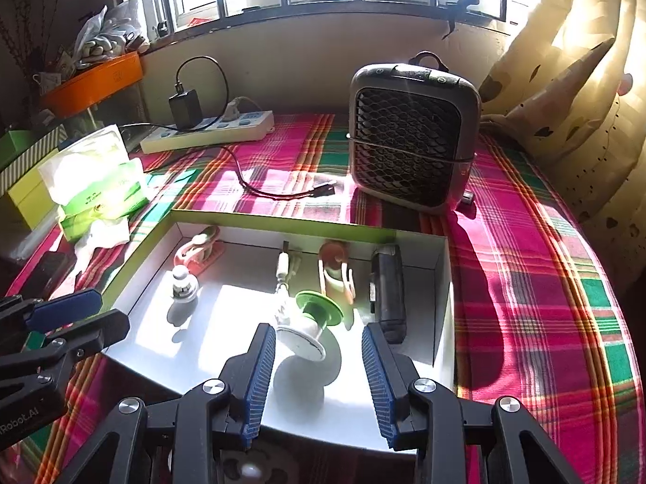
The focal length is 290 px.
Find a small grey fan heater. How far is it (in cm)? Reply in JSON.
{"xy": [414, 130], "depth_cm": 21.4}
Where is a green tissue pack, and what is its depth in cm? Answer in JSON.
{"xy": [97, 187], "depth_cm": 30.2}
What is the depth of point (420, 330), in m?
0.18
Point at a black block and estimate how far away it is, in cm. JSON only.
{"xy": [385, 288], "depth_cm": 18.0}
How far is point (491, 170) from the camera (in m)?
0.33
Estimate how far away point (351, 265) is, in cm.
22.8
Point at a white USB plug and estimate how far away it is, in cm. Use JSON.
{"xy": [284, 266], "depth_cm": 21.3}
